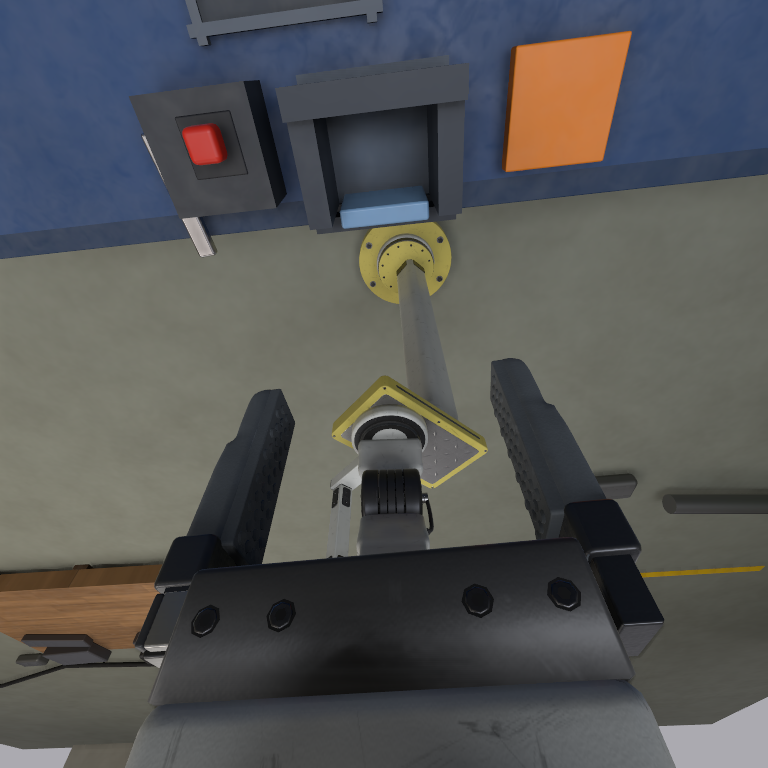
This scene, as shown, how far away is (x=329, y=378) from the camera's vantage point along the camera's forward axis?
1.91 meters

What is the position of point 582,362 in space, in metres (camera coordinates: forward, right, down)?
(1.866, 0.968, -0.105)

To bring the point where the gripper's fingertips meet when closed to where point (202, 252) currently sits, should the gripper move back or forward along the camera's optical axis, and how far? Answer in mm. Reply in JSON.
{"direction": "forward", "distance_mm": 507}

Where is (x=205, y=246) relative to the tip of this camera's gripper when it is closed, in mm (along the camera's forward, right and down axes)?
(501, -295, -230)

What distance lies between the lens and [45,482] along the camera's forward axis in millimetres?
2405

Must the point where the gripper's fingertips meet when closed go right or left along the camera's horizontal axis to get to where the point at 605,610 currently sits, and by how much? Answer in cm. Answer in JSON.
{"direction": "right", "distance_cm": 3.1}

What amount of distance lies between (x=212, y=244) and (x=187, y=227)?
42 millimetres

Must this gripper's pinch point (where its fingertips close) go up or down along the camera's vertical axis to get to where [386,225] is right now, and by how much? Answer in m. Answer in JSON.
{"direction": "up", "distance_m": 0.230}

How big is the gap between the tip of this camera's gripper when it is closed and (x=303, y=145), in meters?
0.43

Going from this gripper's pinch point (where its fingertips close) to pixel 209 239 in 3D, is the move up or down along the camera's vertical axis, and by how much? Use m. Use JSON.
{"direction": "up", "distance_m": 0.240}

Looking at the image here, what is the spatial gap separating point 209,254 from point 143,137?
6.75 inches

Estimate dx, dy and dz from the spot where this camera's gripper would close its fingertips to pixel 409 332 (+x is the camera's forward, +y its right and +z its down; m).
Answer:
(0.930, 0.070, -0.146)

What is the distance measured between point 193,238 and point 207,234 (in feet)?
0.08

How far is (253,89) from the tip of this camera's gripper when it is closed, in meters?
0.54

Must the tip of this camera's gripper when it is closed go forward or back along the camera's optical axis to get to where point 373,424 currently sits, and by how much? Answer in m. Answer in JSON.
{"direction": "forward", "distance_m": 0.518}

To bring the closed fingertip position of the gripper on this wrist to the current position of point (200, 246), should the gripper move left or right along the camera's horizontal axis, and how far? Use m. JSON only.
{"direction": "left", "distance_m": 0.304}

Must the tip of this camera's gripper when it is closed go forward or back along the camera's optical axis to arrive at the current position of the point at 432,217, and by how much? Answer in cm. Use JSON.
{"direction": "forward", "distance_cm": 41.0}

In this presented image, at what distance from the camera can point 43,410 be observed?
2.02 meters

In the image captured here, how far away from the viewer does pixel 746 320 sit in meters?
1.73

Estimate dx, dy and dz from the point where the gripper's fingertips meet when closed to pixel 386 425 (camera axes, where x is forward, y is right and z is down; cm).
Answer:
(52.0, 0.3, 6.7)
